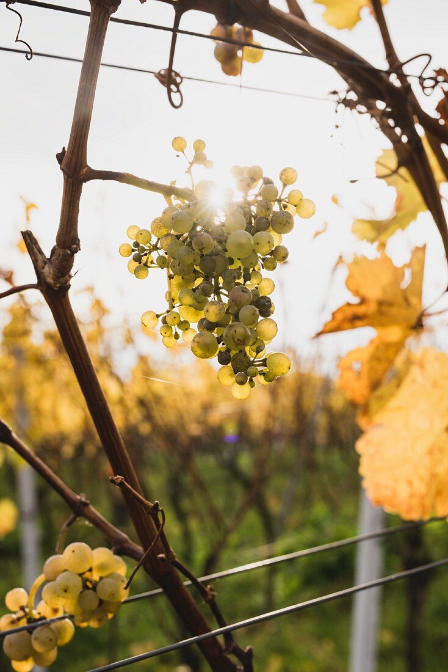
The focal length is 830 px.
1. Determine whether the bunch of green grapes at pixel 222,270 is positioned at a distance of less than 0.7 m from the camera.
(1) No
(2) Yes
2
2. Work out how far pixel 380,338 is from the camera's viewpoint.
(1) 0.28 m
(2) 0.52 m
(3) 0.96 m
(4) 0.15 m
2
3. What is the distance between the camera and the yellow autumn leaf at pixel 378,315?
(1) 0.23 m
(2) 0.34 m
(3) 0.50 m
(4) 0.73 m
3
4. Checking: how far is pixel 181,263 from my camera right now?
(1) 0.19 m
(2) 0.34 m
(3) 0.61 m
2
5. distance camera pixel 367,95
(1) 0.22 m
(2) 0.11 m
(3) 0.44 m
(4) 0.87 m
3
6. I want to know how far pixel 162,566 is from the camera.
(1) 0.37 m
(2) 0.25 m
1
